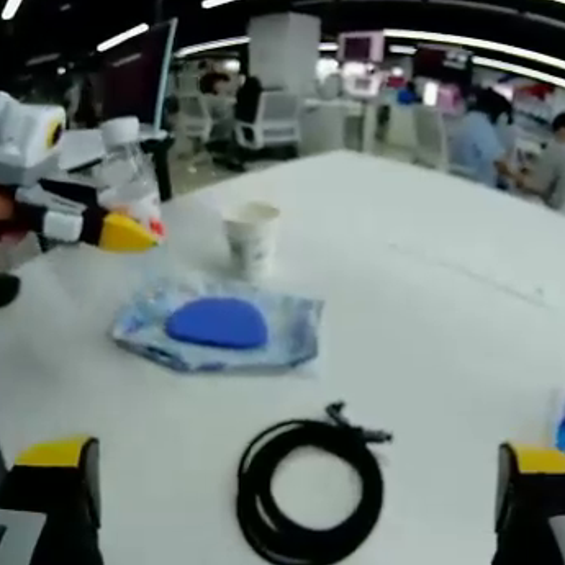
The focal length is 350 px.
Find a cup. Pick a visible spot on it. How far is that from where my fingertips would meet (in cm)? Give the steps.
Where the fingertips would meet: at (321, 433), depth ≈ 12.8 cm
Cup: at (241, 236), depth ≈ 40.1 cm
Ahead = object depth − fingertip depth = 40.1 − 12.8 = 27.3 cm
Right of the fingertips ≈ -7.1 cm
Down from the fingertips ≈ -12.0 cm
Straight-line distance = √(ahead² + right² + down²) = √(27.3² + (-7.1)² + (-12.0)²) = 30.7 cm
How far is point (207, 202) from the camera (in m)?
0.678
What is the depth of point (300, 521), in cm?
19.7
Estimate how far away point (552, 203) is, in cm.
142.8
